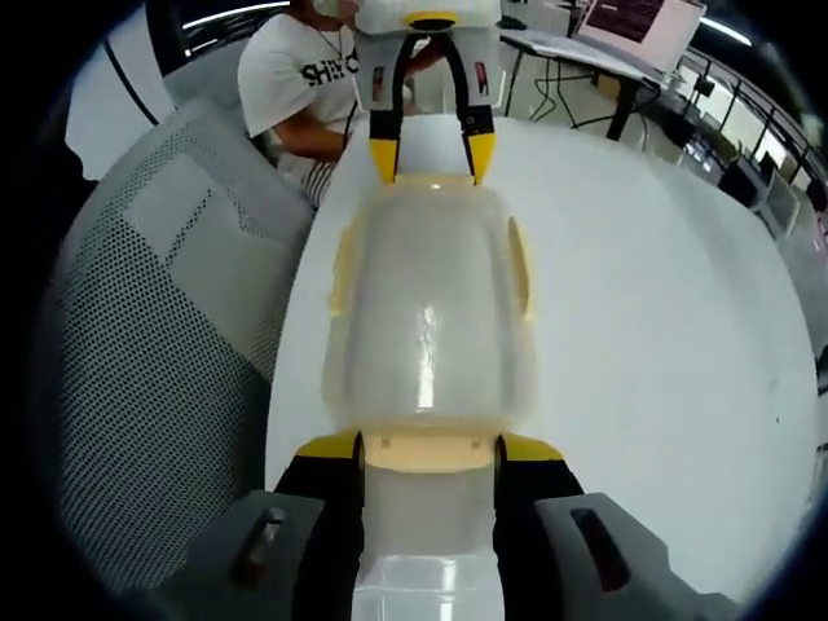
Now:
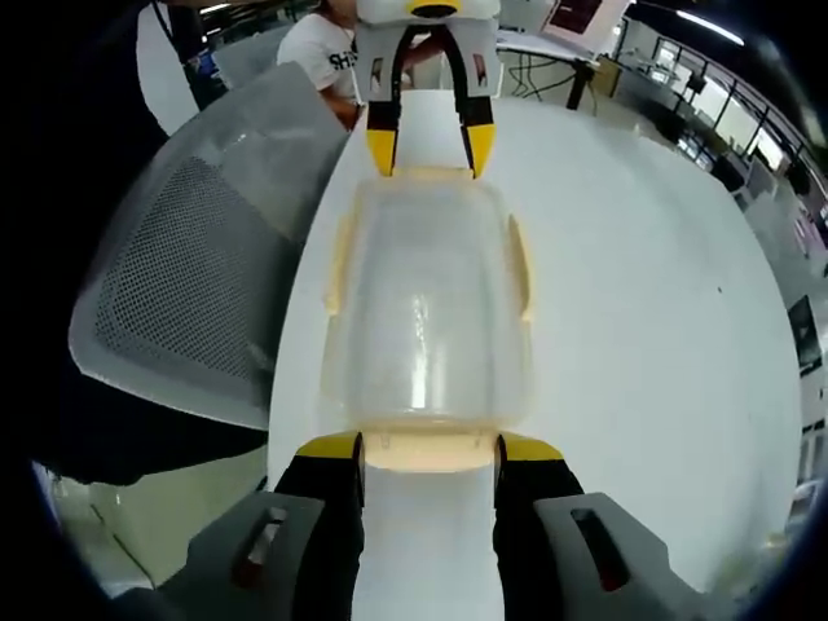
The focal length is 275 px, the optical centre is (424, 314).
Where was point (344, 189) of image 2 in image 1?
[303, 377]
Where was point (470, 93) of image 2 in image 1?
moved
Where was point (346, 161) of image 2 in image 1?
[304, 291]
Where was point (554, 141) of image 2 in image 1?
[634, 221]
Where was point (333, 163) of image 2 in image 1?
[288, 281]
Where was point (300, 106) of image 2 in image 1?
[214, 190]
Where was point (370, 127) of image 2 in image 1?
moved
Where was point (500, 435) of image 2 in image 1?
on the gripper
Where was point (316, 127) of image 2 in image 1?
[249, 221]
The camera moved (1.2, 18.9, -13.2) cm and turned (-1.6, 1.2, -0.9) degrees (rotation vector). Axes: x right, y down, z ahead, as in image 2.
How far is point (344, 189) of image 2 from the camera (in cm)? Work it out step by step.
Same point in image 1: (303, 377)
Lens distortion: too large to triangulate
Depth by eye ≈ 30.1 cm
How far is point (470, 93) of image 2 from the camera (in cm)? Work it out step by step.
Same point in image 1: it moved, so can't triangulate
Depth by eye ≈ 13.8 cm
